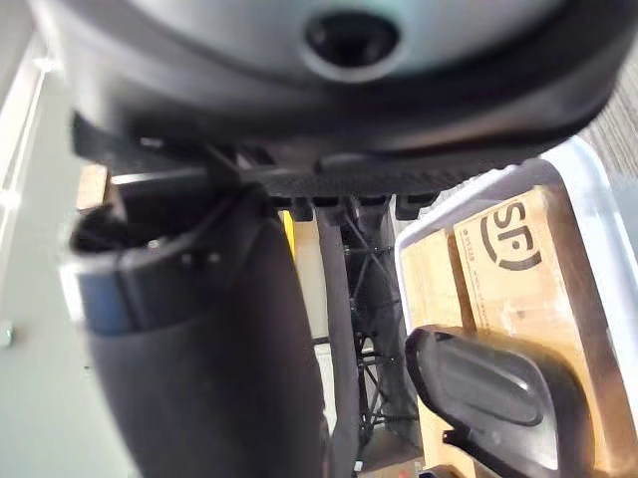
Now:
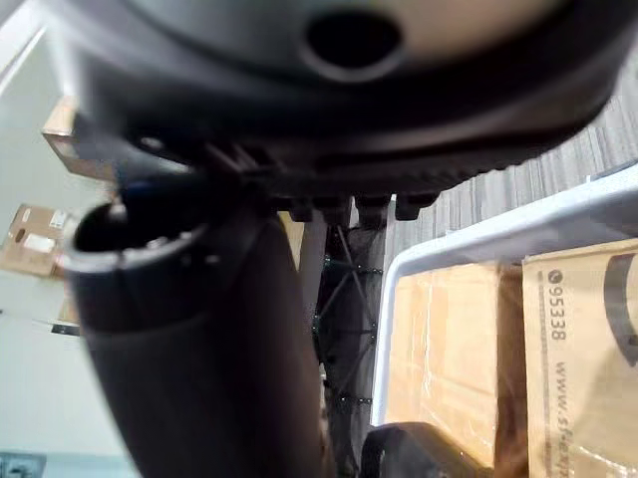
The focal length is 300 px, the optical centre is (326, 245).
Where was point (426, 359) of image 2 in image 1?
[419, 291]
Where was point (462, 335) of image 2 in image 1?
[431, 272]
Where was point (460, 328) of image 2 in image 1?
[430, 268]
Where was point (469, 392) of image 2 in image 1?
[438, 298]
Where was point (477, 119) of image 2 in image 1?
on the gripper
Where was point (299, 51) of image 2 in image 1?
on the gripper
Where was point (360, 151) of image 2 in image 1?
on the gripper
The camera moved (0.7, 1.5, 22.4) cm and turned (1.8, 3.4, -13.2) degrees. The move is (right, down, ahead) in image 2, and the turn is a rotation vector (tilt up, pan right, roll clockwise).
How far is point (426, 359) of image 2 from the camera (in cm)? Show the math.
In image 1: (419, 291)
Lens distortion: small
Without the rotation = (419, 291) rotated by (-1.8, -3.4, 13.2) degrees = (387, 318)
Parallax in y = 318 - 359 = -41 px
Pixels from centre = 318 - 245 = 73 px
Depth = (focal length × move down - pixels from centre × move ahead) / parallax = (300 × 1.5 - 73 × 22.4) / (-41) = (450 - 1635.2) / (-41) = -1185.2 / (-41) = 28.9 cm
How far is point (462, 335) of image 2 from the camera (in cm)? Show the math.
In image 1: (431, 272)
Lens distortion: small
Without the rotation = (431, 272) rotated by (-1.8, -3.4, 13.2) degrees = (402, 302)
Parallax in x = 402 - 462 = -60 px
Pixels from centre = 402 - 326 = 76 px
Depth = (focal length × move right - pixels from centre × move ahead) / parallax = (300 × 0.7 - 76 × 22.4) / (-60) = (210 - 1702.4) / (-60) = -1492.4 / (-60) = 24.9 cm
